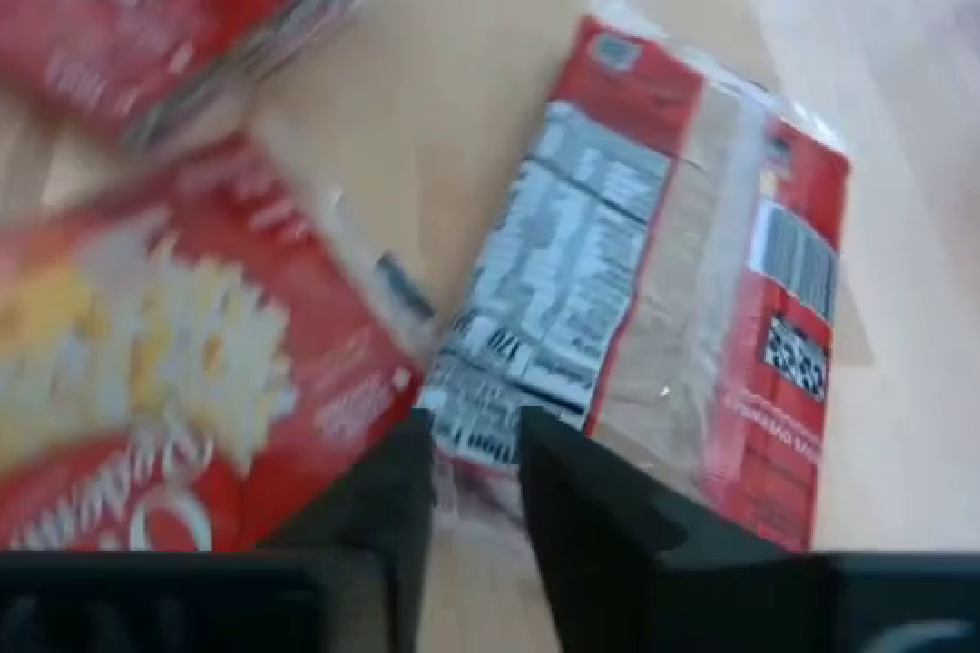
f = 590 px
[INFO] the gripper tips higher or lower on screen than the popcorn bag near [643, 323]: lower
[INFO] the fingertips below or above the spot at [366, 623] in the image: above
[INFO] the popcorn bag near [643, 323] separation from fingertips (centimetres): 5.9
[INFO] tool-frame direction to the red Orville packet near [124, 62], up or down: up
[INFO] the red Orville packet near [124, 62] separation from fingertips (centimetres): 12.2
